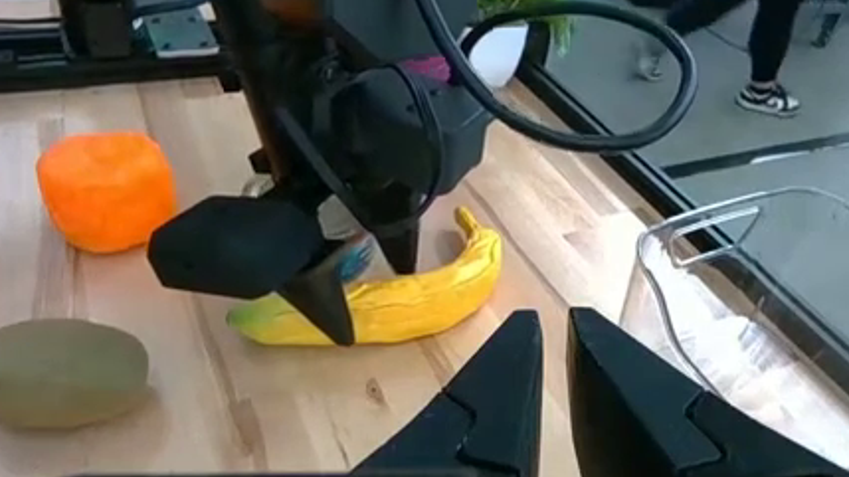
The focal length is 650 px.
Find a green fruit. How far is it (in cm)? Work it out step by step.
Position in the image: (58, 369)
Edge pixels: (57, 319), (57, 426)
Size in pixels = 426 − 319 = 107 px
Real size ≈ 4.9 cm
Depth = focal length × real size ÷ size in pixels = 650 × 4.9 ÷ 107 = 29.8 cm
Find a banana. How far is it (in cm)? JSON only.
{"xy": [404, 307], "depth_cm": 37.1}
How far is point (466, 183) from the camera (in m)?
0.517
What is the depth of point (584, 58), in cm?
283.1
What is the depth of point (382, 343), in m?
0.379
